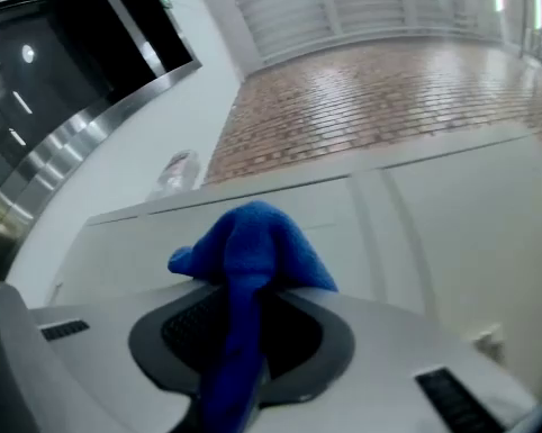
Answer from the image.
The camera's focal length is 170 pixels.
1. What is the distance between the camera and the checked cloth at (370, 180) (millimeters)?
There isn't a checked cloth in this view.
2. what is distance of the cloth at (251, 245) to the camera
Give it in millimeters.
96mm
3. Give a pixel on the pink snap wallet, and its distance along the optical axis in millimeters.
I can't find the pink snap wallet in this picture.
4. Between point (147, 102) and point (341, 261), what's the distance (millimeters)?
882mm
